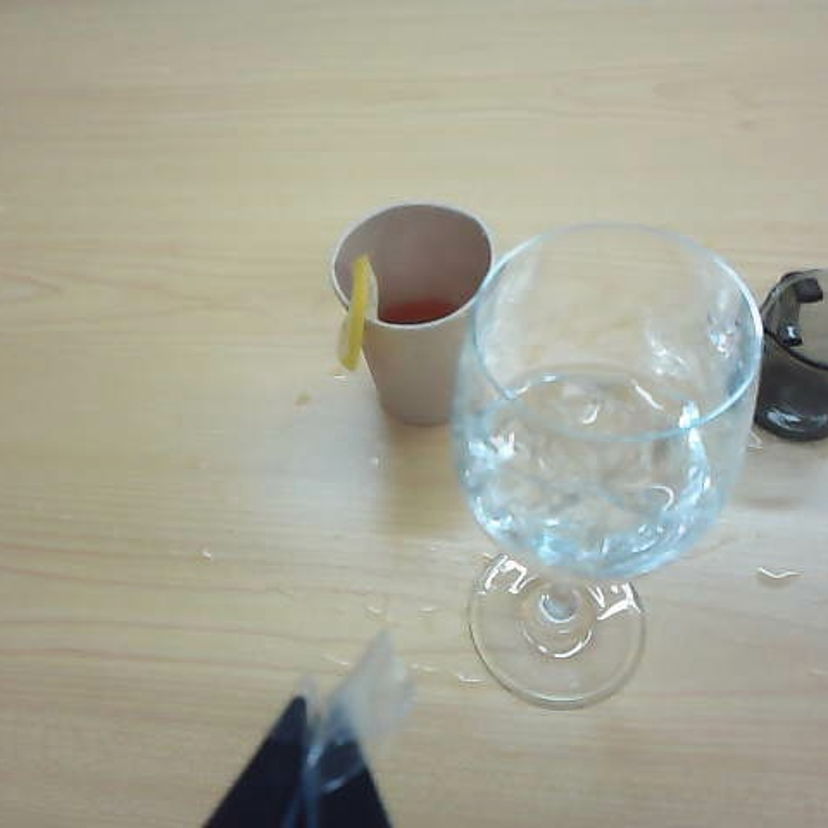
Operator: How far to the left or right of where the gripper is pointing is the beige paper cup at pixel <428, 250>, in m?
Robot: Right: 0.025 m.
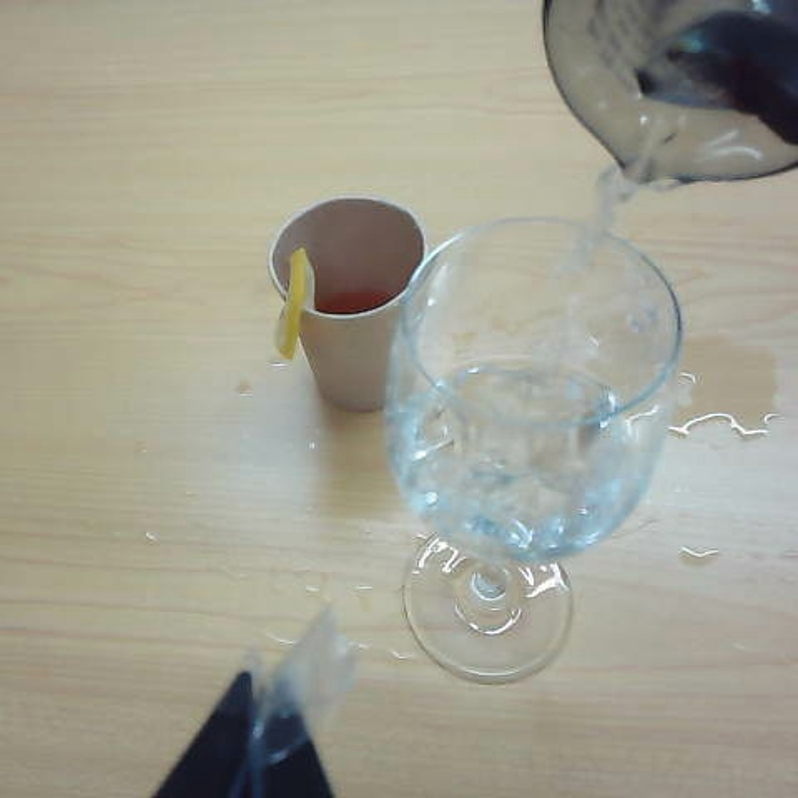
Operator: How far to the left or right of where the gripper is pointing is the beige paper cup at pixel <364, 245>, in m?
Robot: Right: 0.022 m.
